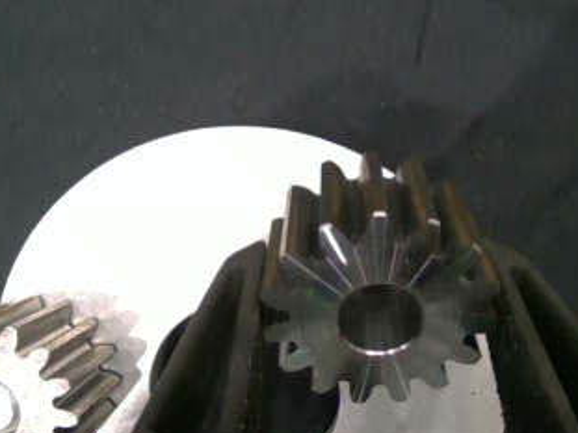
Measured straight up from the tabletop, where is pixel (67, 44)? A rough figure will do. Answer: about 0 cm
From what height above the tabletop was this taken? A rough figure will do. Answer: about 16 cm
